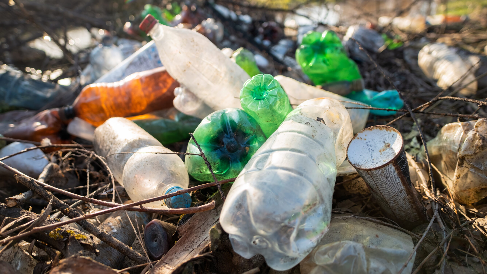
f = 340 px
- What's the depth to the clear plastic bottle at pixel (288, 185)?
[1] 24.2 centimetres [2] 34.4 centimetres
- 2
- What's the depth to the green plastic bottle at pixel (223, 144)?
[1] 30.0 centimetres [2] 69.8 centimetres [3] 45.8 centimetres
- 3
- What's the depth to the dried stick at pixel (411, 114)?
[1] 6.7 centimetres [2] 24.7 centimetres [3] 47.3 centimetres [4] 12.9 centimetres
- 3
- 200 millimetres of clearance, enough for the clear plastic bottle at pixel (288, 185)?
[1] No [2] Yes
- 2
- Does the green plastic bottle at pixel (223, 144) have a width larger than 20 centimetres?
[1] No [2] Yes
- 1
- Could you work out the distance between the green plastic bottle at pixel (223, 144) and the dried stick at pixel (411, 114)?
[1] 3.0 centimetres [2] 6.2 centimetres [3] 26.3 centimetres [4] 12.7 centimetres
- 3
